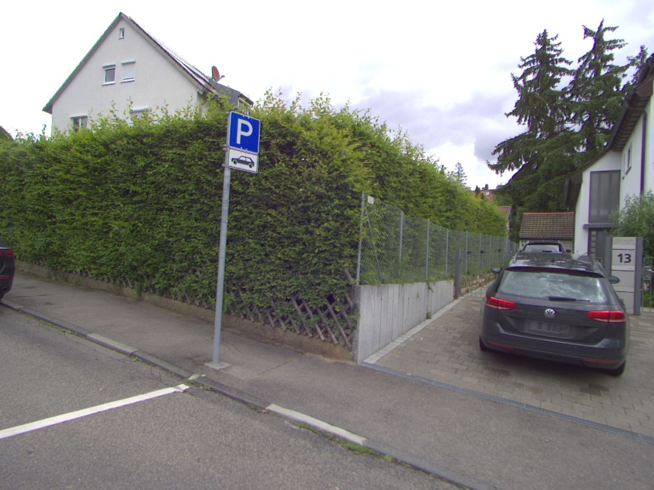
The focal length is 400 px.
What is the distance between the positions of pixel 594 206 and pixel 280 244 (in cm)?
1892

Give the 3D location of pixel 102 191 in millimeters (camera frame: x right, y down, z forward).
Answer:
(-4474, -1028, 7896)

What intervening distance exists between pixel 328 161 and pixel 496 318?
3.08 meters

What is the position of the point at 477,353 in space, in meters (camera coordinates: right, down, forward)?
(2.32, 1.61, 6.28)

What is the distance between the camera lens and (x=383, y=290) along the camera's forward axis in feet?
20.0

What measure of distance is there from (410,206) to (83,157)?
723 centimetres

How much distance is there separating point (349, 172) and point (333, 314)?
1938mm

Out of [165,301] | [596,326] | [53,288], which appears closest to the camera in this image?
[596,326]

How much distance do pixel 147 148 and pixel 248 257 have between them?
115 inches

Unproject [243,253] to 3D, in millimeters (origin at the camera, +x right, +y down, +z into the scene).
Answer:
(-1309, 131, 6263)

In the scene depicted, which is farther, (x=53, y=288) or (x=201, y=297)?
(x=53, y=288)

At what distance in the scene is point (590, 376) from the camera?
5.56 metres

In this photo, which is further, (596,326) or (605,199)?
(605,199)

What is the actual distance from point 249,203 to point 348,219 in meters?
1.67

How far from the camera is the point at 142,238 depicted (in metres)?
7.49

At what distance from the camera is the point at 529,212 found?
31.5 m

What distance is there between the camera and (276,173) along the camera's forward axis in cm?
594

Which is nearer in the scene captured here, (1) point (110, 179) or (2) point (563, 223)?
(1) point (110, 179)

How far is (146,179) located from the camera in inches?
286

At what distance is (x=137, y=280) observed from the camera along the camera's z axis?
7683 mm

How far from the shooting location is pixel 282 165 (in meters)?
5.82

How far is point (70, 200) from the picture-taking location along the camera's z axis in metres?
8.38

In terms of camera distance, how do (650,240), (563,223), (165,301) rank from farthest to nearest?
(563,223), (650,240), (165,301)
